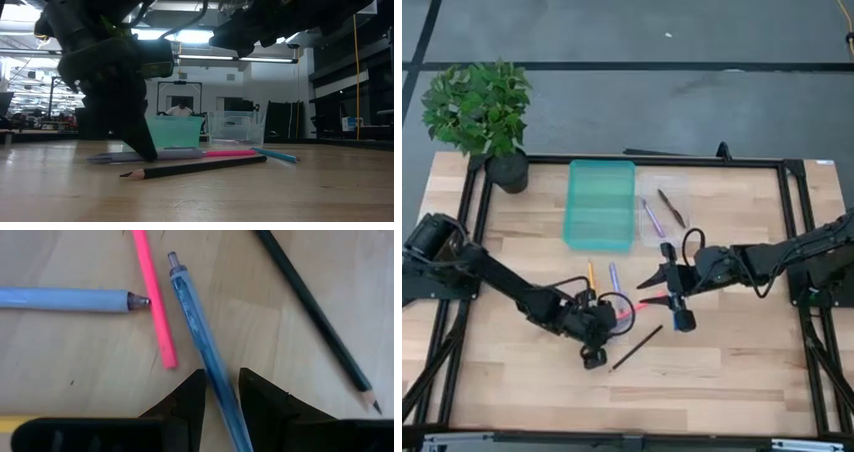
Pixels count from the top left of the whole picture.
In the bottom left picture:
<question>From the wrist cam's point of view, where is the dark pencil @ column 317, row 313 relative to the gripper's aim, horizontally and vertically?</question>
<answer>right 2.3 in; up 1.3 in</answer>
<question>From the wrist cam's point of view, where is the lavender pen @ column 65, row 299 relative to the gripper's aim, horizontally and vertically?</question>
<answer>left 2.9 in; up 1.7 in</answer>
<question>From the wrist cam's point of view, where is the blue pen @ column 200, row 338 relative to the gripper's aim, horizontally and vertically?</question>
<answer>left 0.4 in; up 1.0 in</answer>
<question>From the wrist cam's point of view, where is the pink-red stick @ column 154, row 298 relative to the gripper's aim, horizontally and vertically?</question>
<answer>left 1.3 in; up 1.7 in</answer>
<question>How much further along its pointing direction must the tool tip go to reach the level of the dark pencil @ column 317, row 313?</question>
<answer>0.7 in</answer>
